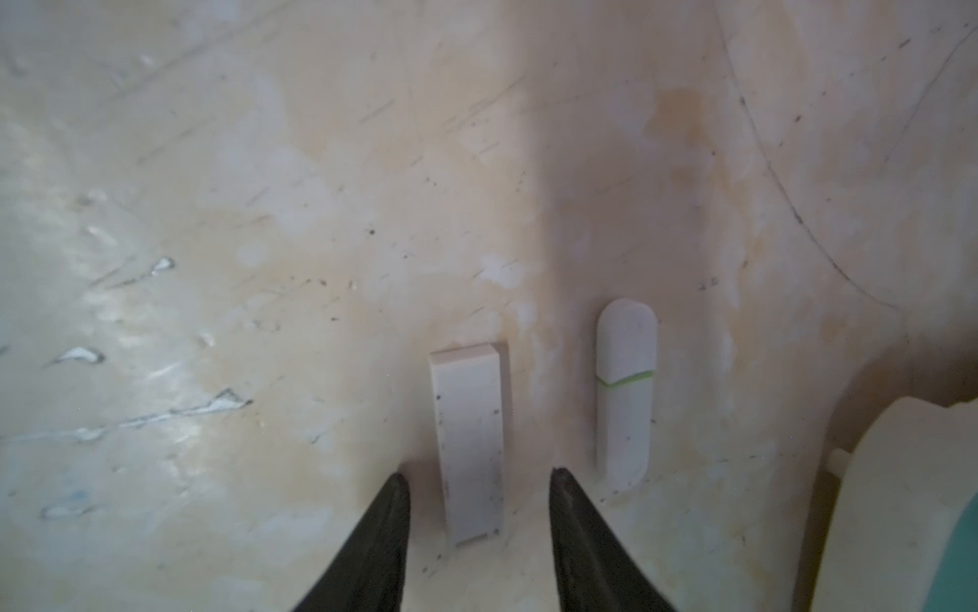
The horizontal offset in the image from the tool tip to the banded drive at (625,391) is 4.4cm right.
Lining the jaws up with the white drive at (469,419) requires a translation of 0.3cm left and 1.9cm up.
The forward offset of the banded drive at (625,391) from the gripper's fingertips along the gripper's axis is 1.9cm.
